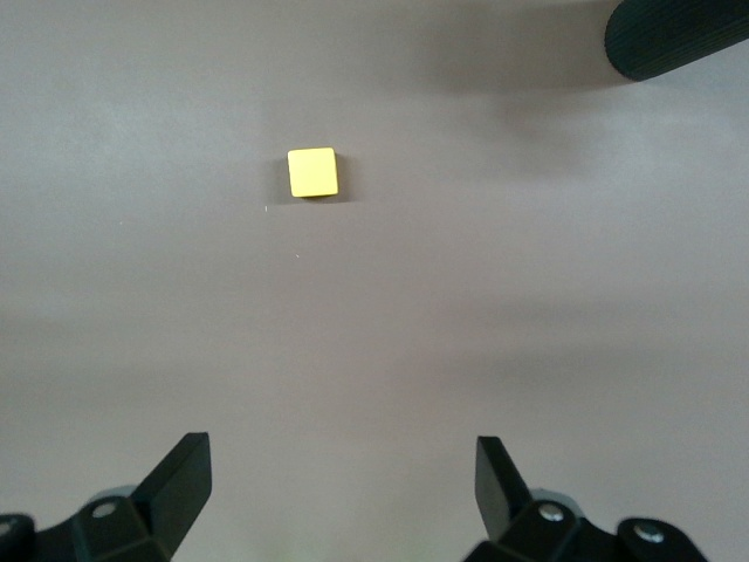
From the fingertips, how far forward (along the gripper axis) is the yellow block seen at 313,175?
a. 342 mm
b. 488 mm
a.

distance left right from fingers to the yellow block seen at 313,175?
a. 55 mm to the left
b. 55 mm to the right
a.

Looking at the wrist feed, should the fingers be moved up or down to point at the yellow block seen at 313,175?
a. up
b. down
a.

